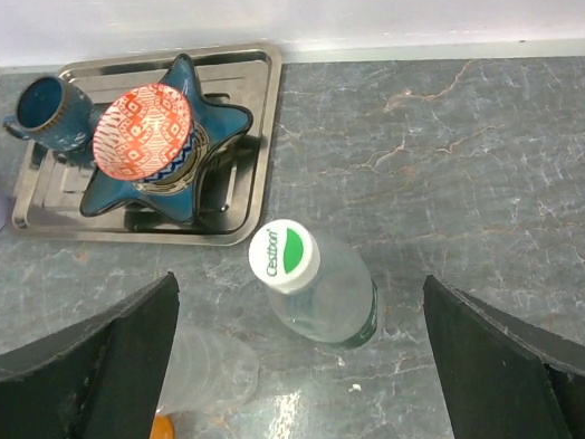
does the white-and-green cap fall within 4.9 inches of gripper tips
1: No 2: Yes
2
